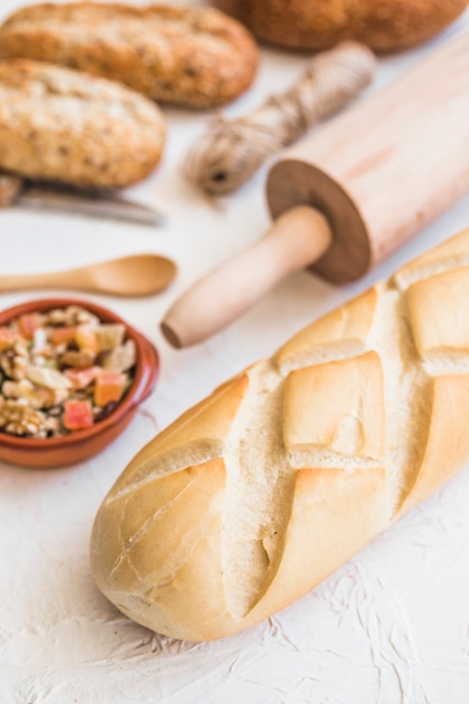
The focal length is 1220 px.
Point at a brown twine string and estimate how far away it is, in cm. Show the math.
Position in the image: (278, 120)
Opposite edges: (192, 181), (372, 53)
Apparent size = sqrt((372 - 192)^2 + (181 - 53)^2) = 221 px
Actual size ≈ 12.9 cm
Depth = focal length * actual size / apparent size = 1220 * 12.9 / 221 = 71.2 cm
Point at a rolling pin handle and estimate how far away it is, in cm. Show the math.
Position in the image: (246, 276)
Opposite edges: (165, 336), (323, 217)
Apparent size = sqrt((323 - 165)^2 + (336 - 217)^2) = 198 px
Actual size ≈ 9.9 cm
Depth = focal length * actual size / apparent size = 1220 * 9.9 / 198 = 61.0 cm
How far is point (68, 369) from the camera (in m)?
0.582
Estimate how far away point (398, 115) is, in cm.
64.5
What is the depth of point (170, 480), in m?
0.508
